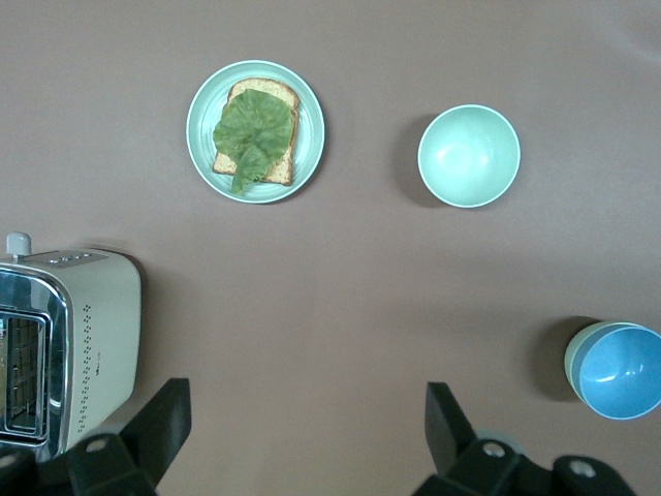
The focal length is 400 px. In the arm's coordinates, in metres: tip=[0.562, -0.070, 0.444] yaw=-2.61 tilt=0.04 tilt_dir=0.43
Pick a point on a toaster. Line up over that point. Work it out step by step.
Toaster: pixel (69, 302)
Spot straight below the gripper: (339, 268)
Offset right in the image ≈ -0.305 m
Offset up in the image ≈ -0.014 m
Image right, in the arm's axes = (cos(yaw), sin(yaw)) = (cos(-2.61), sin(-2.61)) = (-0.862, -0.507)
Image up, in the arm's axes = (-sin(yaw), cos(yaw)) = (0.507, -0.862)
Move = offset right × image right + offset up × image up = -0.305 × (-0.862, -0.507) + (-0.014) × (0.507, -0.862) = (0.256, 0.167) m
Target = tip + move = (0.562, -0.070) + (0.256, 0.167) = (0.818, 0.097) m
Distance to move = √(0.256² + 0.167²) = 0.306 m
Lined up to begin with (within 0.02 m)? 0.306 ≥ 0.02, so no
